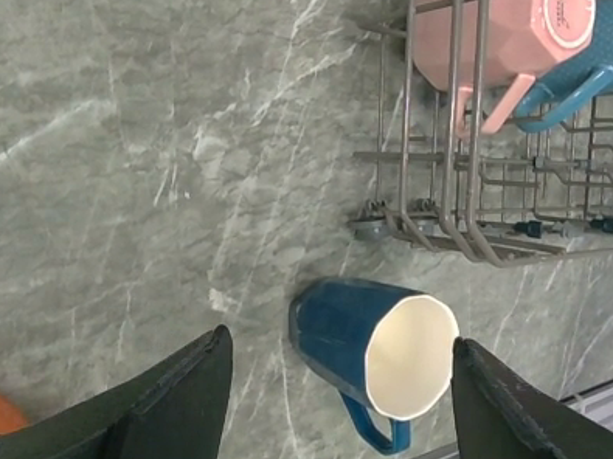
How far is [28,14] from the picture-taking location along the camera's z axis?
13.86 inches

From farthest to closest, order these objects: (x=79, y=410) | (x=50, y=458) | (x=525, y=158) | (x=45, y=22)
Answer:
(x=525, y=158)
(x=45, y=22)
(x=79, y=410)
(x=50, y=458)

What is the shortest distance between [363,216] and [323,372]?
13.7 cm

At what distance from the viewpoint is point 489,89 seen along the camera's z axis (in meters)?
0.444

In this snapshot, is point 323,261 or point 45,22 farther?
point 323,261

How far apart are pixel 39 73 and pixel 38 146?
40 millimetres

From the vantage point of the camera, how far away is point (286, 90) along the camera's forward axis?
0.441 meters

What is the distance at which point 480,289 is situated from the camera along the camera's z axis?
1.896 feet

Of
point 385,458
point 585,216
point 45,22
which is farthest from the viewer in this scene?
point 585,216

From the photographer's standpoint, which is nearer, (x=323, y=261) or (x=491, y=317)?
(x=323, y=261)

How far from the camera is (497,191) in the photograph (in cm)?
57.5

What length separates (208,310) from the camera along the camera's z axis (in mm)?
426

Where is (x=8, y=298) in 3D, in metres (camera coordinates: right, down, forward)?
(-0.169, 0.040, 0.359)

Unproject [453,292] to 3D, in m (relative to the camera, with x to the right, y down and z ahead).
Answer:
(0.138, 0.059, 0.558)

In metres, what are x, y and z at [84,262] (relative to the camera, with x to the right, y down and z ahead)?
(-0.133, 0.021, 0.380)

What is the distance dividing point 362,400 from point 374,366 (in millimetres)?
49

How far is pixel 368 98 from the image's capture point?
481 millimetres

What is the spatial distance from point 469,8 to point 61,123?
0.852 feet

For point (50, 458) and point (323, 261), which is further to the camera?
point (323, 261)

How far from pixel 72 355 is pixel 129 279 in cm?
5.7

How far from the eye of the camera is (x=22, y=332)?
14.37 inches

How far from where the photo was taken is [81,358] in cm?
38.5

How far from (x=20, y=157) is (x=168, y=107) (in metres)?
0.091
